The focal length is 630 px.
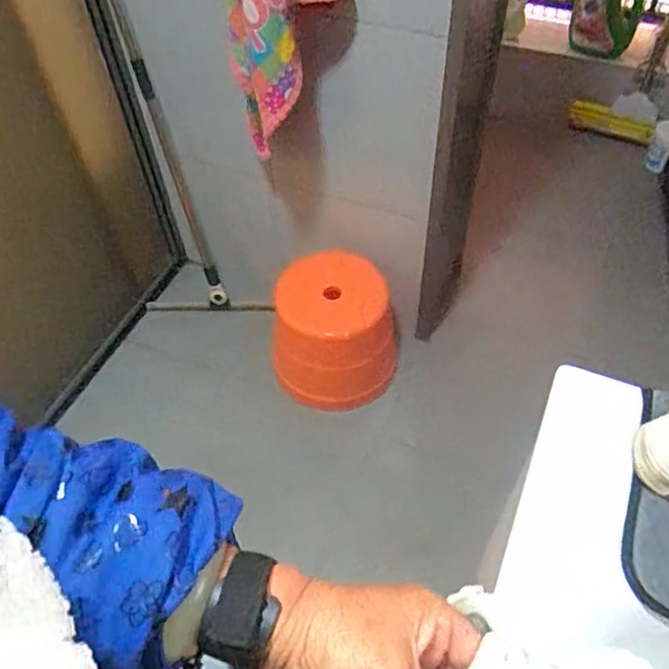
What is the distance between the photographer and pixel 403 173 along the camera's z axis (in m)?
1.350

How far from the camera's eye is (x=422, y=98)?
1187 mm

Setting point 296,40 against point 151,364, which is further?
point 151,364

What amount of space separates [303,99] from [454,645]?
102.0 cm

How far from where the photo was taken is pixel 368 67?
112.9cm

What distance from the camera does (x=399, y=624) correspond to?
31.6 cm

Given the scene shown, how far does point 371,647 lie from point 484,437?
123.3 centimetres

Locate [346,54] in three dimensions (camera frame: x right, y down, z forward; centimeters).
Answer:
(2.1, -49.0, 109.7)

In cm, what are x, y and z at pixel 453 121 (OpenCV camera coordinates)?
(23.7, -42.2, 124.5)

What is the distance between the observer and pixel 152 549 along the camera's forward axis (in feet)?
0.988

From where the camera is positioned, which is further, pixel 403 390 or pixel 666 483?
pixel 403 390

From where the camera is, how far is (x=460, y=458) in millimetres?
1492

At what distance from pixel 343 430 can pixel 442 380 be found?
27.7 cm

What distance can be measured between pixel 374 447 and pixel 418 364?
0.763 feet

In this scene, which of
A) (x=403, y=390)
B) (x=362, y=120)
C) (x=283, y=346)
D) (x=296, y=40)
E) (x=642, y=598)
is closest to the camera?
(x=642, y=598)

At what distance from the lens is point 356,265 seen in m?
1.432

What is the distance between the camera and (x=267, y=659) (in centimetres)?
31.4

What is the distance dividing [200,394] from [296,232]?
0.468 metres

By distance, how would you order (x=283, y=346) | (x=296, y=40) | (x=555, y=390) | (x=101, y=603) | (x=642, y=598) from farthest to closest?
1. (x=283, y=346)
2. (x=296, y=40)
3. (x=555, y=390)
4. (x=642, y=598)
5. (x=101, y=603)

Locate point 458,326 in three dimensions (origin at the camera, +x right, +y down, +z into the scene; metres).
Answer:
(0.309, -0.019, 1.563)

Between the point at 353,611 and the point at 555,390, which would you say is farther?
the point at 555,390

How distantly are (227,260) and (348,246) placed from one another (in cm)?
31.9

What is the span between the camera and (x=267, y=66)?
1.013 m
